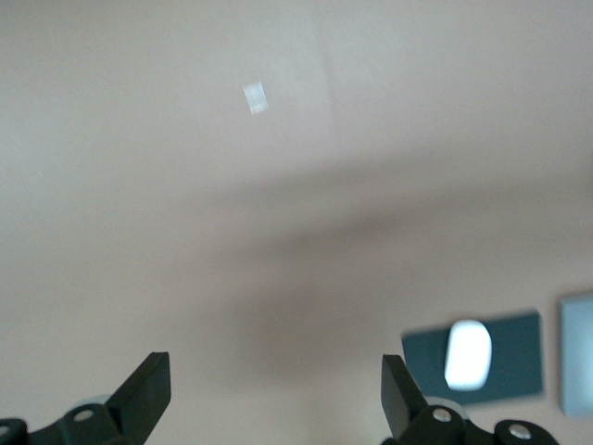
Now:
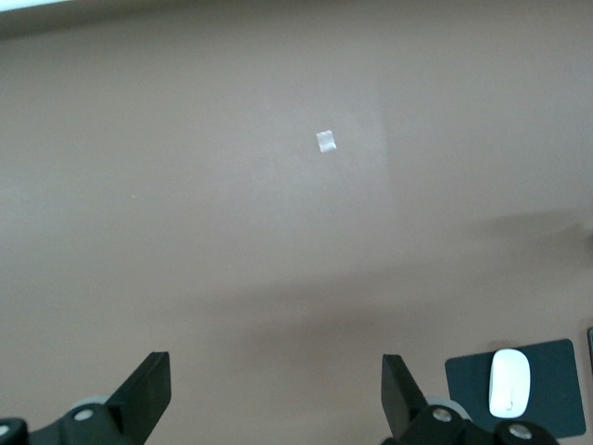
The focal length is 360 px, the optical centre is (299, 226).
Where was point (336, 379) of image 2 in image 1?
[288, 354]
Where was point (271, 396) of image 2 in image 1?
[223, 370]
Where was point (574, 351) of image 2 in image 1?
[540, 323]
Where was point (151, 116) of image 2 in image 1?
[40, 75]
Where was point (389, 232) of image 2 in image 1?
[337, 203]
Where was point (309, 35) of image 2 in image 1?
out of view
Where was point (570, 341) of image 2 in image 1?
[537, 312]
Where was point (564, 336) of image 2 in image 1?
[532, 305]
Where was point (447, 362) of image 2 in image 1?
[403, 333]
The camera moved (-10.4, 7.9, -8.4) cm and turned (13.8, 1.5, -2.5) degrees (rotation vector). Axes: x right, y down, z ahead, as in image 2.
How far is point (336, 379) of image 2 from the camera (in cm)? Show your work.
In image 1: (288, 354)
Lens distortion: small
With the camera's turn undone = (288, 354) rotated by (-13.8, -1.5, 2.5) degrees = (268, 462)
Parallax in y = 462 − 379 = 83 px
Pixels from centre = 462 − 226 = 236 px
Depth = (focal length × move down − pixels from centre × move ahead) / parallax = (360 × 7.9 − 236 × (-8.4)) / 83 = (2844 − (-1982.4)) / 83 = 4826.4 / 83 = 58.1 cm
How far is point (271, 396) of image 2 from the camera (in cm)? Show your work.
In image 1: (223, 370)
Lens distortion: small
With the camera's turn undone = (223, 370) rotated by (-13.8, -1.5, 2.5) degrees = (192, 481)
Parallax in y = 481 − 396 = 85 px
Pixels from centre = 481 − 226 = 255 px
Depth = (focal length × move down − pixels from centre × move ahead) / parallax = (360 × 7.9 − 255 × (-8.4)) / 85 = (2844 − (-2142)) / 85 = 4986 / 85 = 58.7 cm
